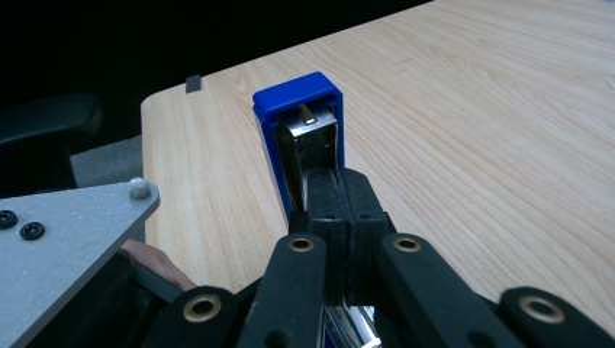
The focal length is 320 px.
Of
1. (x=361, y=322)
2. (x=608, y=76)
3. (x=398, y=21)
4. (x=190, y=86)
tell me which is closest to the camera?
(x=361, y=322)

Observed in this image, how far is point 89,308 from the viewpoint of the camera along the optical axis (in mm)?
80

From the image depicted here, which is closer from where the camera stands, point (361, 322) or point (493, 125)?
point (361, 322)

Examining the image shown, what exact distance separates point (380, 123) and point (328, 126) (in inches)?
8.27

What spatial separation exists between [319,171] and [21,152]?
34.5cm

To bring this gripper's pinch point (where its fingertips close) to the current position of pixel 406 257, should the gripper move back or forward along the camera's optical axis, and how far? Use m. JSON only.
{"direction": "back", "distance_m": 0.047}

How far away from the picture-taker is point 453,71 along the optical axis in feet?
1.122

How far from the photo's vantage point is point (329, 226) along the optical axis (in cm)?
8.0

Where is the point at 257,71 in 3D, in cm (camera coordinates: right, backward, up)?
(-6.7, -42.8, 13.8)

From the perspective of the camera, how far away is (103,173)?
1.414 m

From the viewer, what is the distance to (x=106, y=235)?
0.213ft

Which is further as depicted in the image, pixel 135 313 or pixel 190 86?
pixel 190 86

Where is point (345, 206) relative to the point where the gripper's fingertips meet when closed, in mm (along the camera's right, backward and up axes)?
(2, 26, -3)

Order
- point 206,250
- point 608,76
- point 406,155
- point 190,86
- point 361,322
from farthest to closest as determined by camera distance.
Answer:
point 190,86 → point 608,76 → point 406,155 → point 206,250 → point 361,322

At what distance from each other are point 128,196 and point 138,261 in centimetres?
7.1

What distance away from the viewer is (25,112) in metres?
0.331

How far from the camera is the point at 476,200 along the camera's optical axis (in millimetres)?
215

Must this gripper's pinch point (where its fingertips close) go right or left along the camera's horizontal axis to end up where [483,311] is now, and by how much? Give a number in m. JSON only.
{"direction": "right", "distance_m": 0.020}

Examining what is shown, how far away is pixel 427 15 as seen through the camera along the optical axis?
474mm

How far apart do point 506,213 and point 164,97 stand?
0.403m

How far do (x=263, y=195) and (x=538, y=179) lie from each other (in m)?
0.201

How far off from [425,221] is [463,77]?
0.200 m

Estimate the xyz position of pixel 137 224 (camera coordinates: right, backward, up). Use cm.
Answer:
(-3.5, -6.5, -1.0)

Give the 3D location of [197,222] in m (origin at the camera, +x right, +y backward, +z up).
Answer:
(-0.084, -0.243, -0.038)

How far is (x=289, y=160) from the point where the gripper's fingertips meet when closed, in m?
0.019

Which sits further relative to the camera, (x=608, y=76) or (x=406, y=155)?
(x=608, y=76)

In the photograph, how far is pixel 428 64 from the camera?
36.4 centimetres
